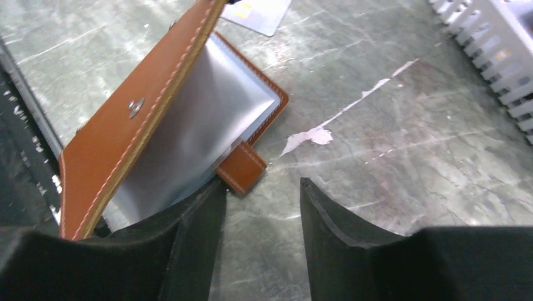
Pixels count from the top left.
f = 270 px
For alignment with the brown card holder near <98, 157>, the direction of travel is left.
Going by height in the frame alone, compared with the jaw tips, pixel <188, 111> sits higher.
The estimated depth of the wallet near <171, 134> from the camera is 138 millimetres.
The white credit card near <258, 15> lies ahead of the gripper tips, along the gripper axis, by 109 millimetres.
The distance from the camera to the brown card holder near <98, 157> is 100 millimetres.
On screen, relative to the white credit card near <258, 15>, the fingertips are lower.
